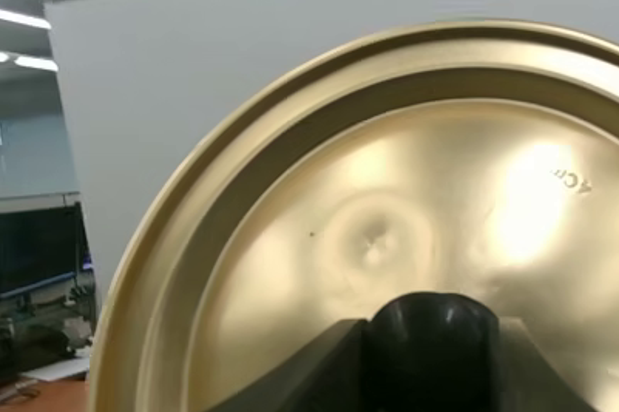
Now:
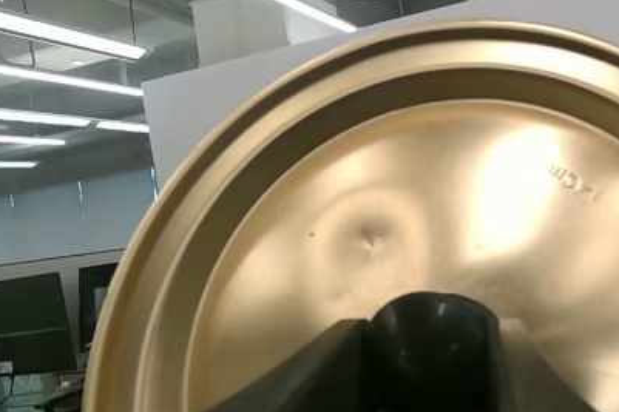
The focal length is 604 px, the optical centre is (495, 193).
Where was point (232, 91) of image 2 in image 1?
[158, 22]
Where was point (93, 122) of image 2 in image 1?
[11, 58]
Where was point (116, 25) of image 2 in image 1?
out of view
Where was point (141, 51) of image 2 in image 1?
out of view
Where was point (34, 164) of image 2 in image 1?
out of view
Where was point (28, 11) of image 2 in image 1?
out of view
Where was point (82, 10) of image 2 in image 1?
out of view
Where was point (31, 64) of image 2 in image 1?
out of view
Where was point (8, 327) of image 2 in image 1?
out of view
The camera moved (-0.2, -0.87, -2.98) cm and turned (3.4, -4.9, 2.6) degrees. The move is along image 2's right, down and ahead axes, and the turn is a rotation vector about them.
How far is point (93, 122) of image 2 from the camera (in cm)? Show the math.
Match in image 1: (11, 58)
Lens distortion: too large to triangulate
Depth by eye ~ 442.8 cm
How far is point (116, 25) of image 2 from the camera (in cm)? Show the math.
Match in image 1: out of view, so can't triangulate
Depth by eye ~ 386.1 cm
